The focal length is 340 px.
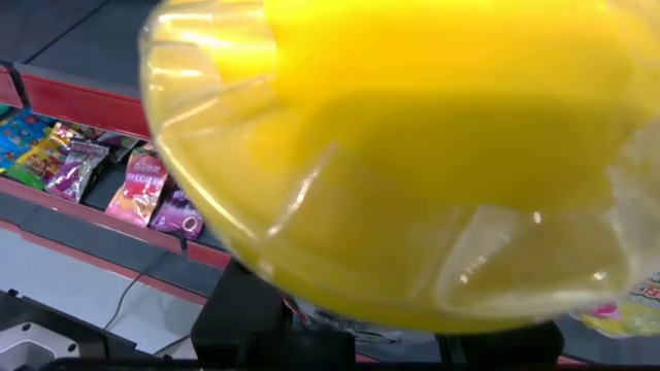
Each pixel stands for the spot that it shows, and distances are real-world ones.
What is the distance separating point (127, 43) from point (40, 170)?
64.1 cm

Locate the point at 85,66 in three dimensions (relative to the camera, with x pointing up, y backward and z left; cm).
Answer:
(12.1, -34.1, 24.7)

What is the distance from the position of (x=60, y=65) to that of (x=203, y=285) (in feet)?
2.65

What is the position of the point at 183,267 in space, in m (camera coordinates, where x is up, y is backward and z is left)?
(-0.253, -1.052, 0.454)

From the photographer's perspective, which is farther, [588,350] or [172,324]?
[172,324]

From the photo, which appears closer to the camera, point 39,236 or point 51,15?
point 51,15

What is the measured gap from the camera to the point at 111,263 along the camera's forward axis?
1074 millimetres

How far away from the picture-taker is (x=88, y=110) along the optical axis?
1.095 ft

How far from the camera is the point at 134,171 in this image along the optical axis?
29.64 inches

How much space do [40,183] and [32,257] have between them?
56.2 cm

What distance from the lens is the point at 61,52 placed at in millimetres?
361

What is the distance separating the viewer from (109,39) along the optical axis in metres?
0.37

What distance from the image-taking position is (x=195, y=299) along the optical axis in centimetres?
102.3

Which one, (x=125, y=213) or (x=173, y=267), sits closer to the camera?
(x=125, y=213)

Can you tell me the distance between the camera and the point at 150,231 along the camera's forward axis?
28.21 inches

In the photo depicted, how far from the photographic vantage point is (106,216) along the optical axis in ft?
2.44

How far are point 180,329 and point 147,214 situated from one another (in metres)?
0.49
